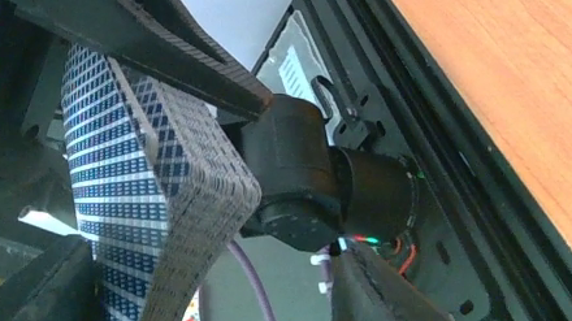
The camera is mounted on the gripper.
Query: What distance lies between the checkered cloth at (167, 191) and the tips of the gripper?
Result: It's 22 mm.
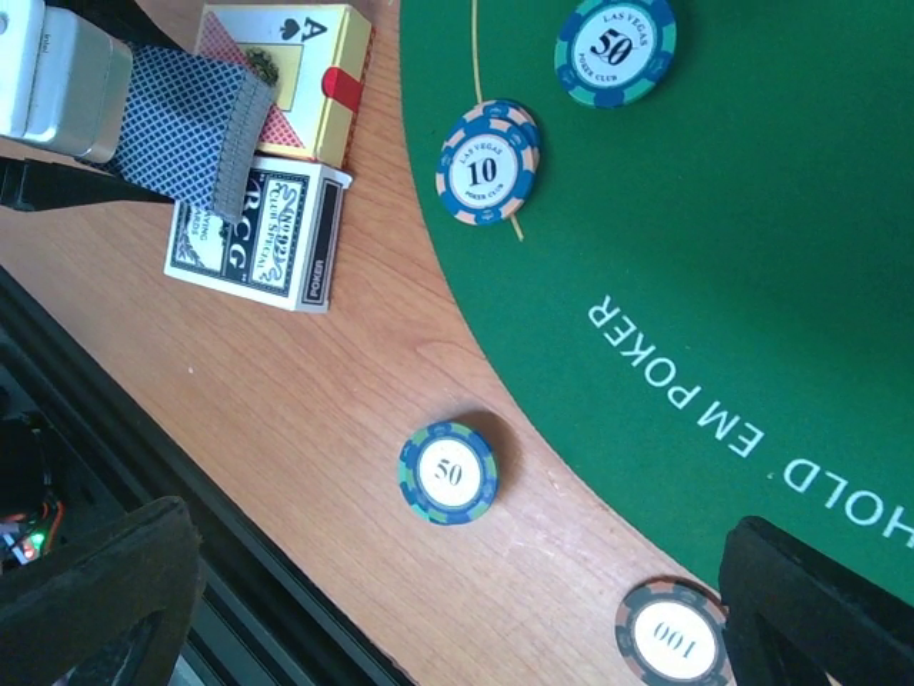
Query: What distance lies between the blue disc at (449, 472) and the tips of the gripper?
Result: It's 124 mm.
